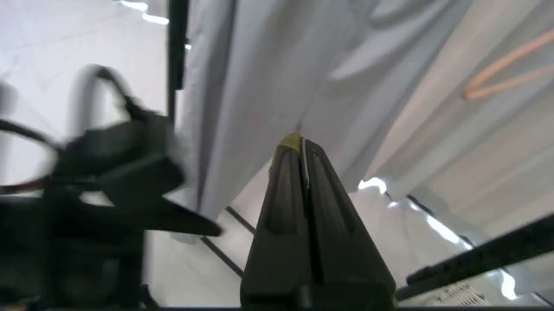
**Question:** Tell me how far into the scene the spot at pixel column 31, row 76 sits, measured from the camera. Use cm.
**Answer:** 114.5

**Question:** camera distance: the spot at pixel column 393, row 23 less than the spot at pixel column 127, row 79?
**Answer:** yes

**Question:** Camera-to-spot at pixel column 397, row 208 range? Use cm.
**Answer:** 131.5

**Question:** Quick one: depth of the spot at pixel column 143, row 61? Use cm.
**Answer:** 140.0

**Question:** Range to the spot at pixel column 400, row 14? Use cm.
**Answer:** 41.7

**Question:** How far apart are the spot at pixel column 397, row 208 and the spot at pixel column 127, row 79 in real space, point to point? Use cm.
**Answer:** 141.0

